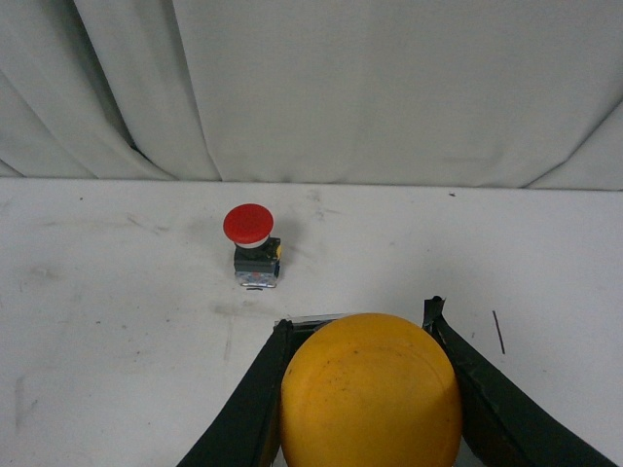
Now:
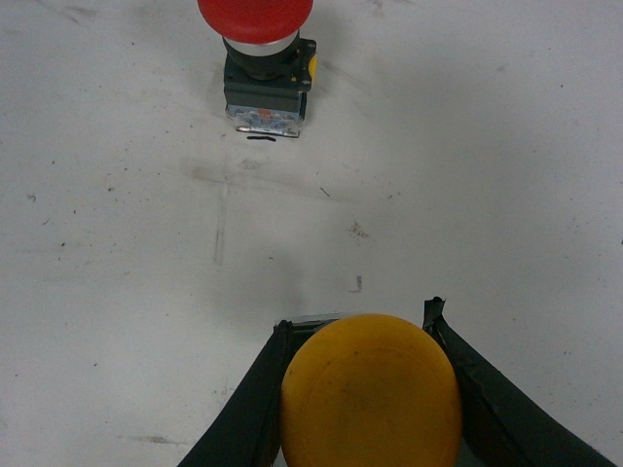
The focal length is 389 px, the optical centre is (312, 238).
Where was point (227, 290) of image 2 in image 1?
[231, 375]
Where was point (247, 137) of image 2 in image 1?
[246, 289]
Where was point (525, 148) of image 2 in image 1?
[408, 286]
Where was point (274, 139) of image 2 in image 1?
[262, 289]
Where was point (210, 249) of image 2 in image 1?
[222, 352]
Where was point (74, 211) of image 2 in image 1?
[146, 333]
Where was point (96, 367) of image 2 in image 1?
[150, 425]
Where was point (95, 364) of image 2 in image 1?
[149, 423]
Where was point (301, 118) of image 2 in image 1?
[275, 276]
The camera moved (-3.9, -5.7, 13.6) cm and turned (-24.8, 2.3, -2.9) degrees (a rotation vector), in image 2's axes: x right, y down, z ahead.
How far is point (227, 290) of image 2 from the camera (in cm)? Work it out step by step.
Same point in image 1: (231, 375)
Lens distortion: small
Corrected for the turn = (231, 375) rotated by (24.8, -2.3, 2.9) degrees = (217, 197)
Disparity in y = 197 - 290 = -93 px
Pixels from centre = 197 - 238 = -41 px
Depth = (focal length × move down - pixels from centre × move ahead) / disparity = (389 × (-5.7) - (-41) × 13.6) / (-93) = (-2217.3 - (-557.6)) / (-93) = -1659.7 / (-93) = 17.8 cm
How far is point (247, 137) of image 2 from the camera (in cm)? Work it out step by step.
Same point in image 1: (246, 289)
Lens distortion: small
Corrected for the turn = (246, 289) rotated by (24.8, -2.3, 2.9) degrees = (228, 112)
Disparity in y = 112 - 137 = -25 px
Pixels from centre = 112 - 238 = -126 px
Depth = (focal length × move down - pixels from centre × move ahead) / disparity = (389 × (-5.7) - (-126) × 13.6) / (-25) = (-2217.3 - (-1713.6)) / (-25) = -503.7 / (-25) = 20.1 cm
